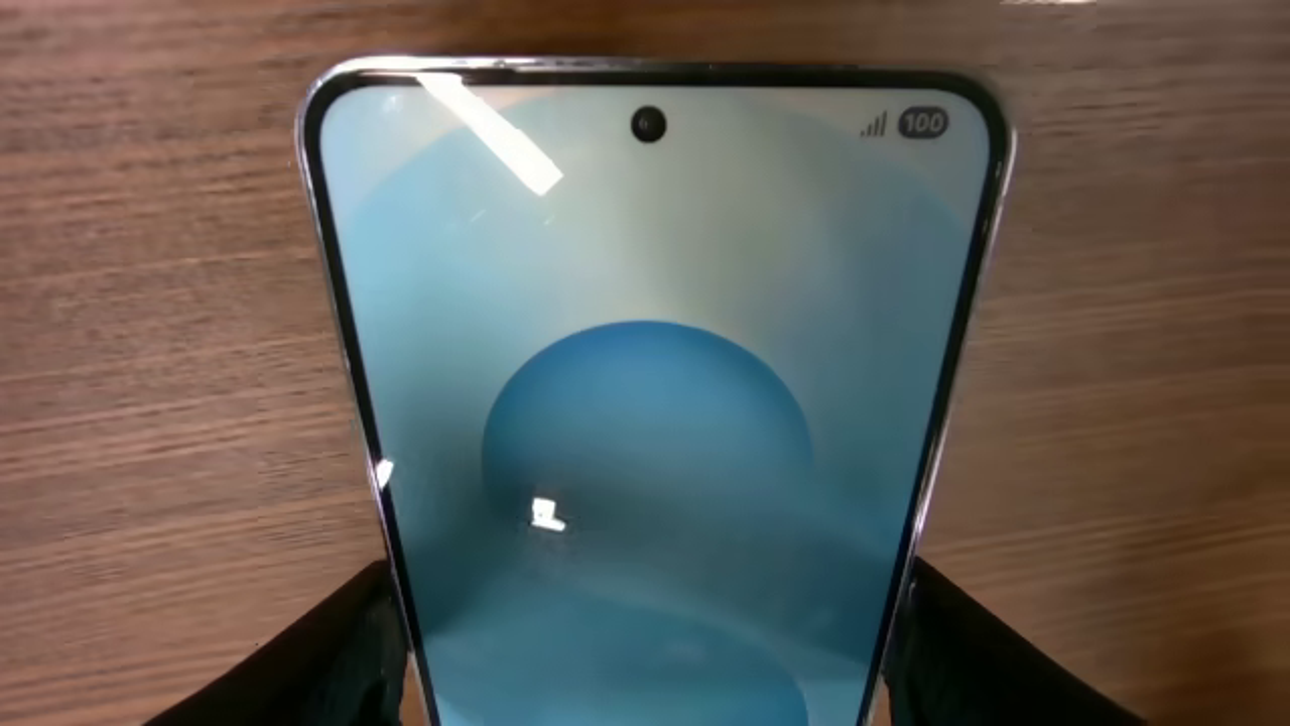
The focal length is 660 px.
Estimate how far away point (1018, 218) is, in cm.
11.7
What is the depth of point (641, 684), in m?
0.093
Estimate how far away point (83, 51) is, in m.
0.079
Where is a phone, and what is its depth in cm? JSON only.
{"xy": [656, 249], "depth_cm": 6.7}
